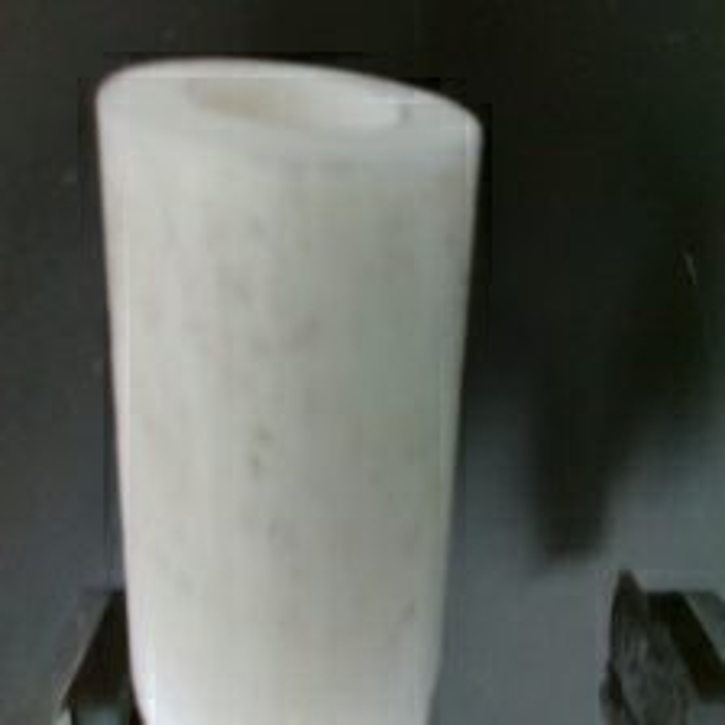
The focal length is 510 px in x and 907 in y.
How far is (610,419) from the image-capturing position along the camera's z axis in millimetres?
95

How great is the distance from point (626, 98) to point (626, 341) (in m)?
0.024

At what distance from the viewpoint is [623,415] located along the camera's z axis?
94 mm

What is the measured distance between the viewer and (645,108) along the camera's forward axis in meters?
0.087

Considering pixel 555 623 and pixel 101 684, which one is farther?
pixel 555 623

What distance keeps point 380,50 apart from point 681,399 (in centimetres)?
6.5

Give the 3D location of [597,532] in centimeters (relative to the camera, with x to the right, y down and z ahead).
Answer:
(4.4, 1.9, 9.7)

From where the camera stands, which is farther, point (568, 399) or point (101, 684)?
point (568, 399)

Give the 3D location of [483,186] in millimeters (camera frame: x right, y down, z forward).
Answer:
(20, -17, 89)

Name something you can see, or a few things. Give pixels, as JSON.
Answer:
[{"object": "leg", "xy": [292, 390]}]

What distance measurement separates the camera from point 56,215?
90mm

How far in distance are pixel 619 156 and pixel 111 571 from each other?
103mm

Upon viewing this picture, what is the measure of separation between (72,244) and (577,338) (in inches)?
3.56

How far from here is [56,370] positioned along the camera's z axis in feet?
0.308

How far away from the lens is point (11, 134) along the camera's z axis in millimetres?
88

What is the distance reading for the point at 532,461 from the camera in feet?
0.314

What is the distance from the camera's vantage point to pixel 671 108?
3.42 inches
